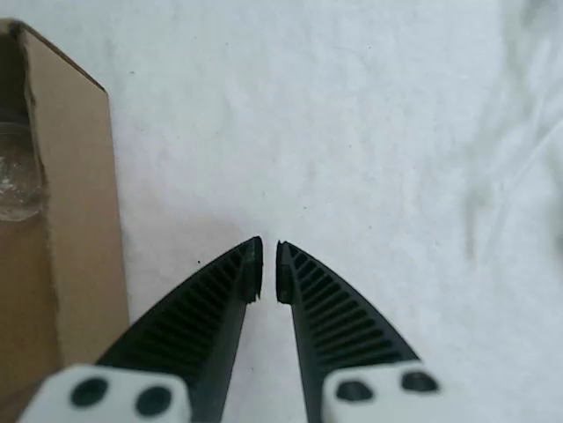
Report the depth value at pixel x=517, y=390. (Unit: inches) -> 6.1 inches
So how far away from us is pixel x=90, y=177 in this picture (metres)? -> 0.132 metres
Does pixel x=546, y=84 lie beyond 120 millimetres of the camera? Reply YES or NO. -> YES
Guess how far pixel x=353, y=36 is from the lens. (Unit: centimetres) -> 16.6 centimetres
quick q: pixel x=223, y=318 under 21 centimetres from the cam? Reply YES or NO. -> YES
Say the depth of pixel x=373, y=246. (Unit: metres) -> 0.159 metres
